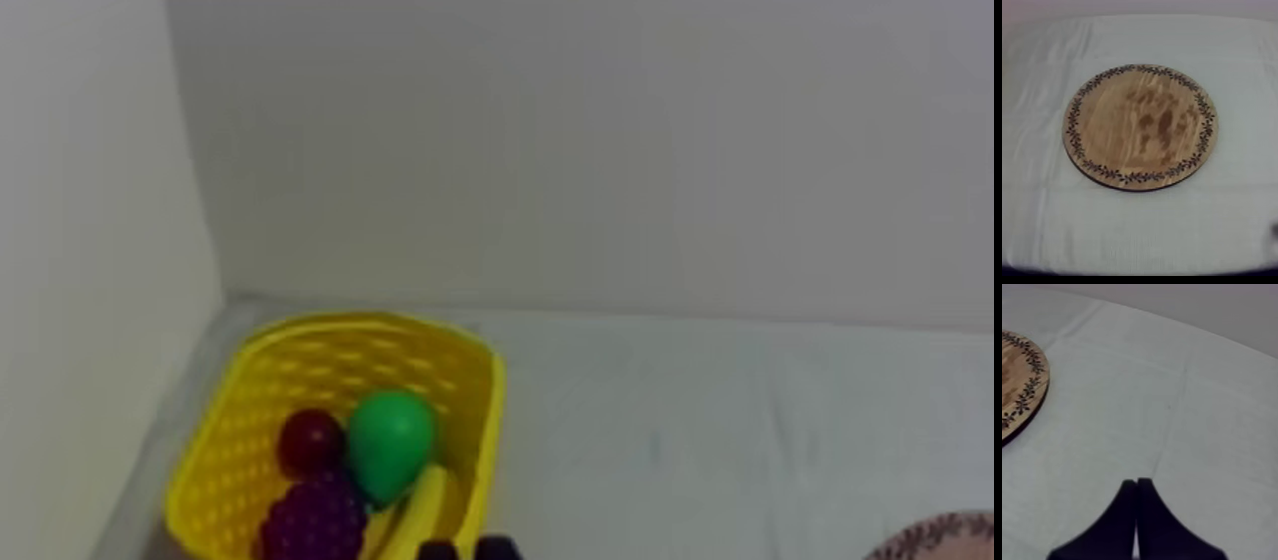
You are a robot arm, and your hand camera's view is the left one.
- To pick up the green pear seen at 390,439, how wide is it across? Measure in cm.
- 6.8cm wide.
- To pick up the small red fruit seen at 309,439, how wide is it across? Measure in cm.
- 5.0cm wide.
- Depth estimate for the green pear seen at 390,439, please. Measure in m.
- Its depth is about 0.525m.
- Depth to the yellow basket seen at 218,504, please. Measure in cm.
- I'd estimate 48.1cm.
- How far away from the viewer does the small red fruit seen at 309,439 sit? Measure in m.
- Approximately 0.548m.
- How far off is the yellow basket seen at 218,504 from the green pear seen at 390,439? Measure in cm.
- Around 12.4cm, point to point.
